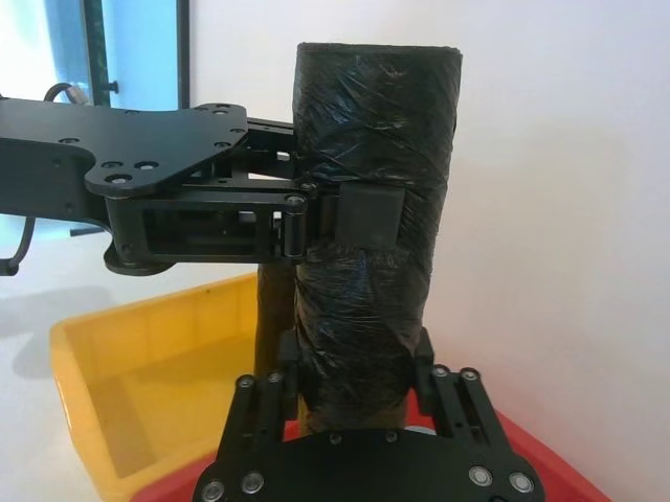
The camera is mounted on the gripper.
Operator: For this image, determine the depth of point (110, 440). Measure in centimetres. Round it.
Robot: 32 centimetres.
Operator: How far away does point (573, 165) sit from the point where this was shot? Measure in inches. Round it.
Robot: 11 inches.
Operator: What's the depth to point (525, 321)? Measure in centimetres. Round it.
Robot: 33 centimetres.
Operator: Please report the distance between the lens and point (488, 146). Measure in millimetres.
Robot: 332 millimetres.
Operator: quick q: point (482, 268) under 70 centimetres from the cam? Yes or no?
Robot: Yes.
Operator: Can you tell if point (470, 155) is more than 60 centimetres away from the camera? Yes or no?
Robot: No.
